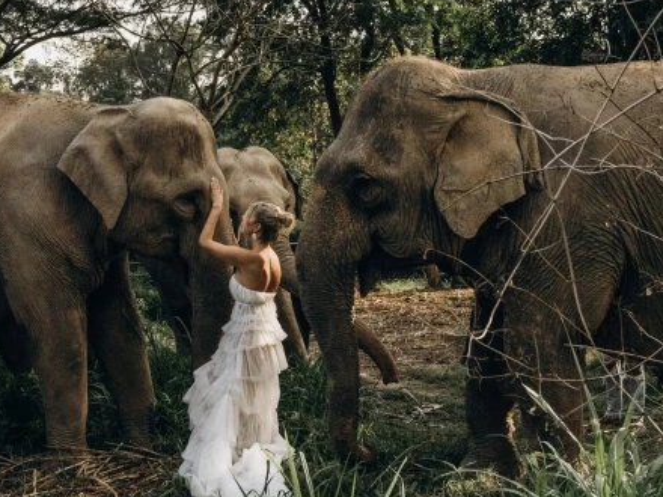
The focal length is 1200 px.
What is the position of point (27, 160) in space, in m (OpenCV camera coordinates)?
(-1.90, -0.55, 7.41)

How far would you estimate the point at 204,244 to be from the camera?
676 centimetres

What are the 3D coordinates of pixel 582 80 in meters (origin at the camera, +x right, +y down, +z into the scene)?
(1.31, -0.88, 6.40)

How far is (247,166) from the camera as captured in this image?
36.5 feet

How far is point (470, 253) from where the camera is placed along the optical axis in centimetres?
655

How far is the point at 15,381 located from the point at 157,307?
664cm

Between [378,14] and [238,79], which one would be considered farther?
[378,14]

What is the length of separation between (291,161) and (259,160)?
14.0 meters

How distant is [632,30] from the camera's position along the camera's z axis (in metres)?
13.0

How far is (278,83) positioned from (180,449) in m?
15.7

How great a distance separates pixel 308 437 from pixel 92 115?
2512 mm

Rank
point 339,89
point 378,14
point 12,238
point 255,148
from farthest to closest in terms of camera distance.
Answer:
1. point 339,89
2. point 378,14
3. point 255,148
4. point 12,238

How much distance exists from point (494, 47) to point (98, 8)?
5709 mm

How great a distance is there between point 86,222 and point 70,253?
245 mm

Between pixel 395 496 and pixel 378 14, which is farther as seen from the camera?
pixel 378 14

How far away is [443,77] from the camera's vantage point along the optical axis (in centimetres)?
651

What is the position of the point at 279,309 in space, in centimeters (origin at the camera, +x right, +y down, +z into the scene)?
(-44, 51, 1009)

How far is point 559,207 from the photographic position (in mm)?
5989

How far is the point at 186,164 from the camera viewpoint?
733cm

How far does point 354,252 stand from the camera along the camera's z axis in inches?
255

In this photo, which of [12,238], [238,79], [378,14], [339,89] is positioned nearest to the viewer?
[12,238]

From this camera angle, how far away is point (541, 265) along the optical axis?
20.3ft

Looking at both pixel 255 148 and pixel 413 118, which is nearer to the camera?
pixel 413 118
